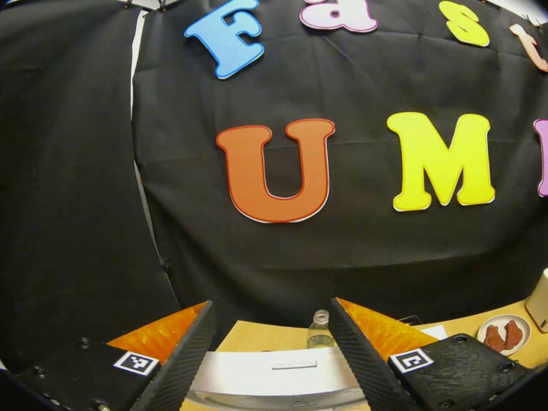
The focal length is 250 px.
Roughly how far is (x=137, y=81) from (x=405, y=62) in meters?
0.815

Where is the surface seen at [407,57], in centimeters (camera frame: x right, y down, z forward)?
(35.8, -45.1, 45.3)

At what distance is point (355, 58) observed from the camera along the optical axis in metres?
0.497

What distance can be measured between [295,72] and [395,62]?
0.278m

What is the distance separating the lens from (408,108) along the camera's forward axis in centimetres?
50.3

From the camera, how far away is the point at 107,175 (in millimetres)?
545

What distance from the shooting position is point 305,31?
1.632 ft

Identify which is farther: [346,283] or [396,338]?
[346,283]

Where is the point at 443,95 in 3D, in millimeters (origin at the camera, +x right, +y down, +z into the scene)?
(455, -333, 461)

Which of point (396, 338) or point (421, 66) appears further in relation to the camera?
point (421, 66)

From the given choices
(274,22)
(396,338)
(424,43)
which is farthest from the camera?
(274,22)

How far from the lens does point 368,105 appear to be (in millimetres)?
527

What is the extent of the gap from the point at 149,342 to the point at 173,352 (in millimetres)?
15

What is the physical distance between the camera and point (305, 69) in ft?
1.754

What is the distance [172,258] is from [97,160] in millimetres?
414

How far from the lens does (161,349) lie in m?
0.080

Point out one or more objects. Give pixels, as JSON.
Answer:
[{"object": "clear small bottle", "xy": [319, 330]}]

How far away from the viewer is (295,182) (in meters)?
0.613
